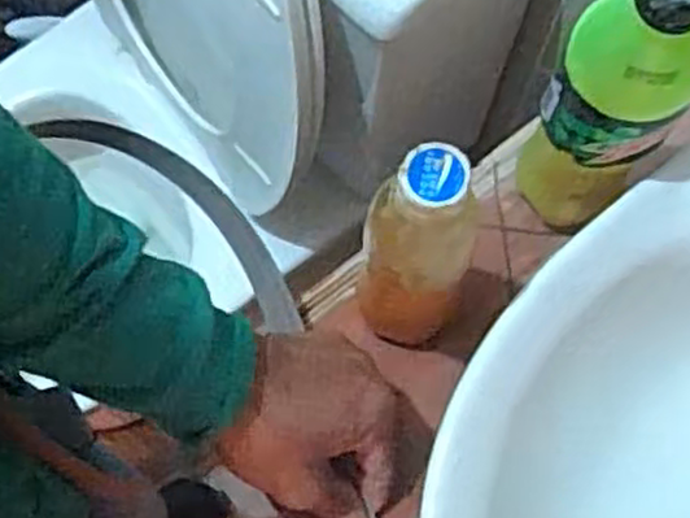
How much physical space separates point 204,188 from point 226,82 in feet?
1.410

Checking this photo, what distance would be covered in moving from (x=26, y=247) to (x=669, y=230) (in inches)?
12.90

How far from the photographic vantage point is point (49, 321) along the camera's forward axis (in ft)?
1.175

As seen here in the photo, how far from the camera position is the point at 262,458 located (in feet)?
1.494

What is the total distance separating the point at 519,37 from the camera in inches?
29.78

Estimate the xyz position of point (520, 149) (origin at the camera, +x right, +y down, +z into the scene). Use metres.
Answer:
(0.109, -0.067, 0.593)

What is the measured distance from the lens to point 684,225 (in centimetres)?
49.6

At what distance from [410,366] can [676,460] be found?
168mm

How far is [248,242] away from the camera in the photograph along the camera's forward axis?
0.555 metres

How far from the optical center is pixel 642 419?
55.7 centimetres

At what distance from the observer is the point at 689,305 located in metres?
0.559

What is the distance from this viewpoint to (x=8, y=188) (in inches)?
13.19

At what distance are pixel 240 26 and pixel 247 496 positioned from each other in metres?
0.607

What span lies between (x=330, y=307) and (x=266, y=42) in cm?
44.1

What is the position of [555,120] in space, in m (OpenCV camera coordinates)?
(0.105, -0.068, 0.478)

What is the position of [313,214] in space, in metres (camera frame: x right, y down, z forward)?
(-0.031, -0.041, 0.896)

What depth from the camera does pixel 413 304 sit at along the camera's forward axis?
562 mm

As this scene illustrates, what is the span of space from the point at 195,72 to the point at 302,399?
558 mm
